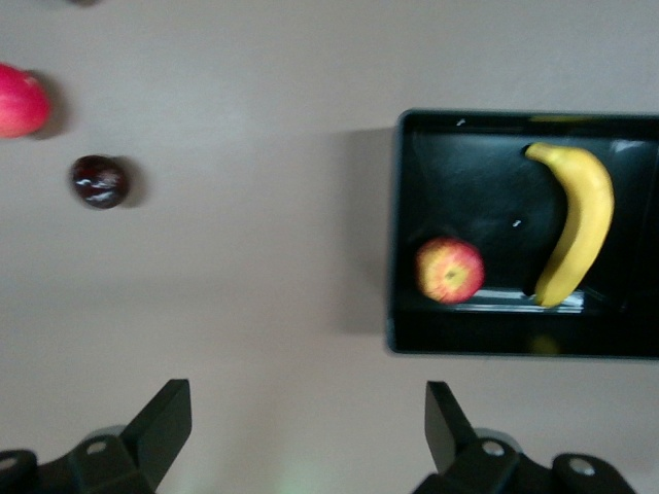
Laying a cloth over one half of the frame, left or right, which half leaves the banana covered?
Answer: Right
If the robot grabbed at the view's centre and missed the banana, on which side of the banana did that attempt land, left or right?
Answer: Left
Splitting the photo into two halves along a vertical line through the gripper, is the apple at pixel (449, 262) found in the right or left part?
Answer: Right
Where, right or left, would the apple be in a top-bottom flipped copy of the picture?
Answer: Right
